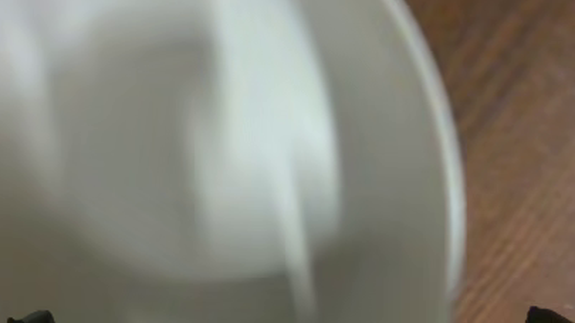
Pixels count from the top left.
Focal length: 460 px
Input: Quick one: depth of the spot at pixel (13, 27)? [centimeters]
Output: Its depth is about 17.1 centimetres.
Input: Depth to the spot at pixel (196, 138), please. [centimeters]
Output: That's 17.8 centimetres.
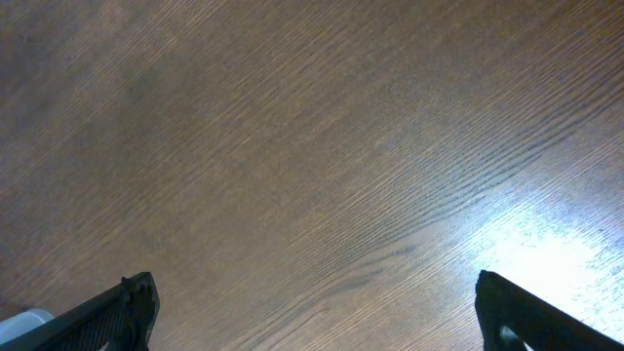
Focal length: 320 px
Input: Quick one: depth of the spot at pixel (180, 310)? [centimeters]
Output: Its depth is about 30.4 centimetres.
Input: Depth to the spot at pixel (508, 46), please. [centimeters]
Output: That's 26.2 centimetres.
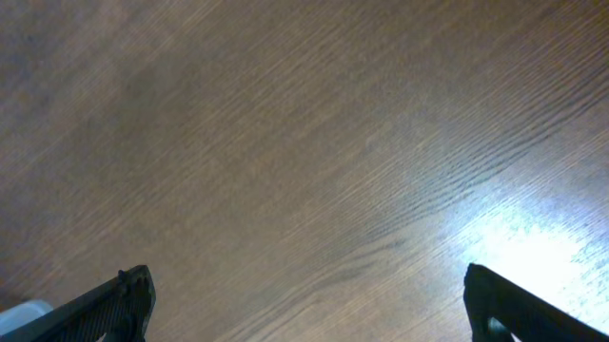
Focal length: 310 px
Input: Quick one: depth of the spot at pixel (290, 217)? [centimeters]
Output: Its depth is about 28.8 centimetres.
Input: Depth to the spot at pixel (350, 92), please. [centimeters]
Output: That's 27.6 centimetres.
